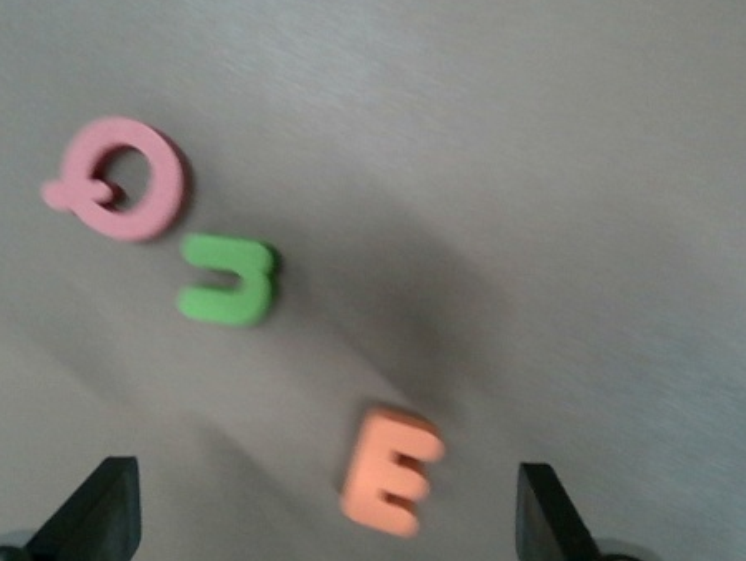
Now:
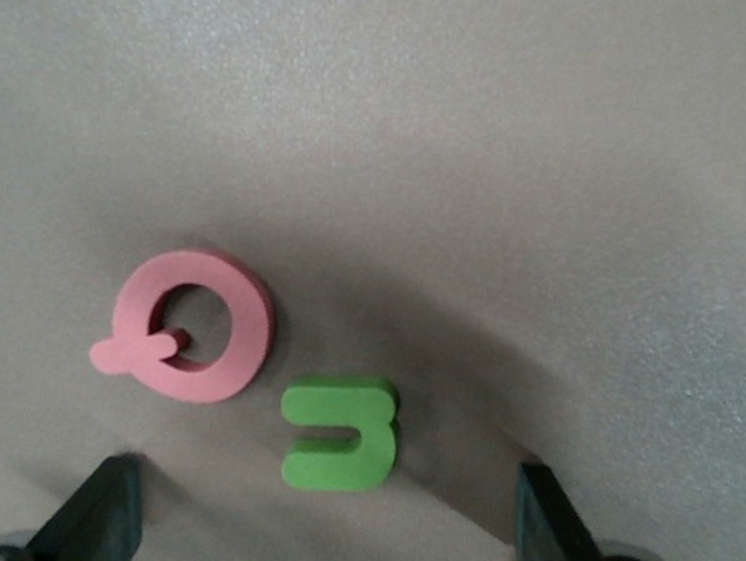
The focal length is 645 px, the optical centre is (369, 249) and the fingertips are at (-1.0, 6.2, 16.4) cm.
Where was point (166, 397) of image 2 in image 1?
[96, 233]
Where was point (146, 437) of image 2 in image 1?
[79, 268]
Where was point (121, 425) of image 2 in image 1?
[61, 256]
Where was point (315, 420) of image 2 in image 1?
[207, 263]
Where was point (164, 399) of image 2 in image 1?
[94, 234]
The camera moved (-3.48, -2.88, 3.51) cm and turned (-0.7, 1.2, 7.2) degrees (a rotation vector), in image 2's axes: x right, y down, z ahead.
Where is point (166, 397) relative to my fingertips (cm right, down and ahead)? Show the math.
Same point in image 1: (96, 233)
Lens distortion: small
With the camera's turn undone = (96, 233) rotated by (0.7, -1.2, -7.2) degrees = (80, 260)
Parallax in y = 260 - 397 = -137 px
Pixels from centre = 260 - 249 = 11 px
Depth = (focal length * move down - pixels from centre * move ahead) / parallax = (645 * (-2.88) - 11 * 3.51) / (-137) = (-1857.6 - 38.61) / (-137) = -1896.21 / (-137) = 13.8 cm
Right of the camera = (x - centre x) * depth / focal length = (166 - 369) * 13.8 / 645 = -4.3 cm
Down from the camera = (y - centre y) * depth / focal length = (397 - 249) * 13.8 / 645 = 3.2 cm
Offset = (right, down, depth) - fingertips = (-4.3, 3.2, 13.8) - (-1.0, 6.2, 16.4) = (-3.3, -3.0, -2.6) cm
Between the fingers? no
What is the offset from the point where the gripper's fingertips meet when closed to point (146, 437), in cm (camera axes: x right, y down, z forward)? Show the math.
Same point in image 1: (79, 268)
Lens distortion: small
With the camera's turn undone = (79, 268) rotated by (0.7, -1.2, -7.2) degrees = (67, 298)
Parallax in y = 298 - 437 = -139 px
Pixels from centre = 298 - 249 = 49 px
Depth = (focal length * move down - pixels from centre * move ahead) / parallax = (645 * (-2.88) - 49 * 3.51) / (-139) = (-1857.6 - 171.99) / (-139) = -2029.59 / (-139) = 14.6 cm
Right of the camera = (x - centre x) * depth / focal length = (146 - 369) * 14.6 / 645 = -5.0 cm
Down from the camera = (y - centre y) * depth / focal length = (437 - 249) * 14.6 / 645 = 4.3 cm
Offset = (right, down, depth) - fingertips = (-5.0, 4.3, 14.6) - (-1.0, 6.2, 16.4) = (-4.0, -1.9, -1.8) cm
Between the fingers? no
